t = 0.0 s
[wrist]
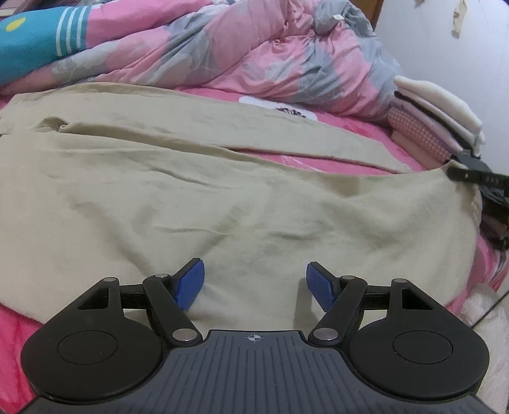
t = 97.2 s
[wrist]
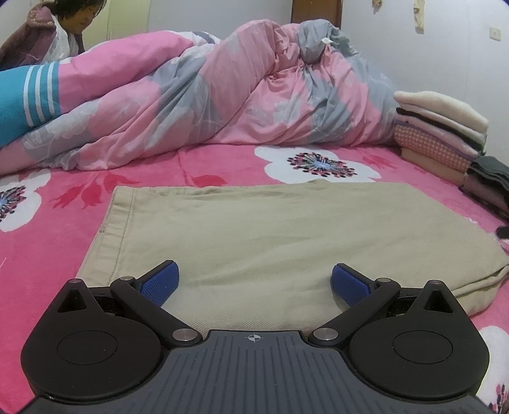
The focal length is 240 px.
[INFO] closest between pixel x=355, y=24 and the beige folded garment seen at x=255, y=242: the beige folded garment seen at x=255, y=242
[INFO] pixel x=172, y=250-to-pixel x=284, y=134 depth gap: 32.7 centimeters
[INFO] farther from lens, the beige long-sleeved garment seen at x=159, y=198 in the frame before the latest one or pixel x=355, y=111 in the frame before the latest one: pixel x=355, y=111 in the frame before the latest one
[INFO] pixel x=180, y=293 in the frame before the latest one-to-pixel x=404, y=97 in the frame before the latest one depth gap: 43.6 centimeters
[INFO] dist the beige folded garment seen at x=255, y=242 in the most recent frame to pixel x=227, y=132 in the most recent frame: 35.3 centimeters
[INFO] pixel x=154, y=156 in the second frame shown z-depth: 39.3 centimeters
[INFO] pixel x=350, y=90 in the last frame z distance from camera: 54.0 centimeters
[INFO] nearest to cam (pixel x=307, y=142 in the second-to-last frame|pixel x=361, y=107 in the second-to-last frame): pixel x=307, y=142 in the second-to-last frame
